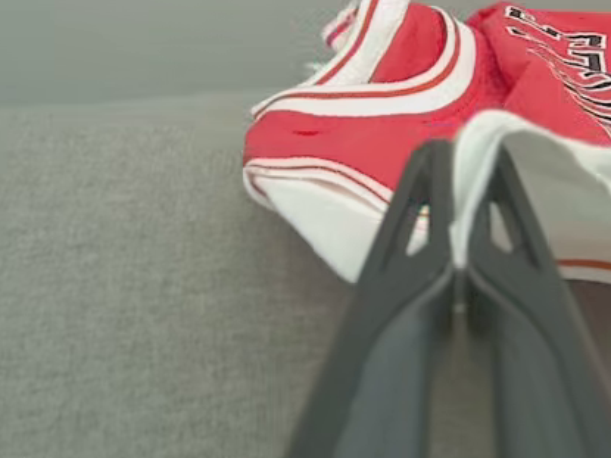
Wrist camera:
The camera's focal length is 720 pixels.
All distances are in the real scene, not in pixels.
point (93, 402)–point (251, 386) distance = 0.042 m
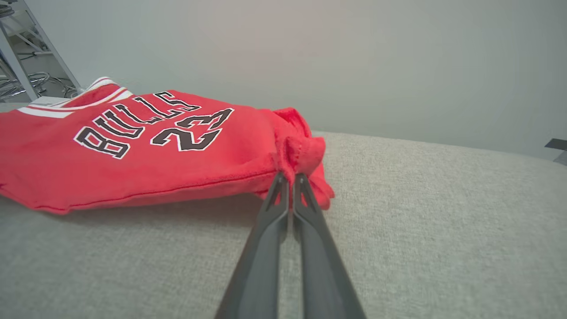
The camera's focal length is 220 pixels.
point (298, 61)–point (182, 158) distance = 0.285 m
